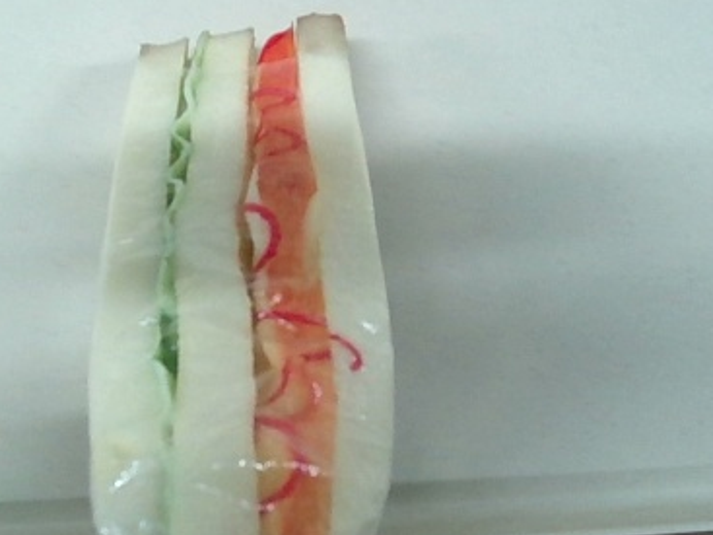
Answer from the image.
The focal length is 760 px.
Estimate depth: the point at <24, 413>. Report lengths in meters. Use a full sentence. From the lens, the point at <24, 413> is about 0.213 m away.
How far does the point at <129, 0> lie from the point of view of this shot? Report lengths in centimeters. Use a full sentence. From the viewpoint of this photo, the point at <129, 0> is 18.4 cm away.
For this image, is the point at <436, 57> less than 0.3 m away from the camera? Yep.
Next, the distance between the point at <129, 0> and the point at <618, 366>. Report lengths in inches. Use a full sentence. Going straight from the point at <129, 0> to the point at <618, 366> covers 7.0 in.
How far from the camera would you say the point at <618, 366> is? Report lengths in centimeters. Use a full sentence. The point at <618, 366> is at a depth of 24.0 cm.
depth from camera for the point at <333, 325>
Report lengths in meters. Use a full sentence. The camera is separated from the point at <333, 325> by 0.117 m.
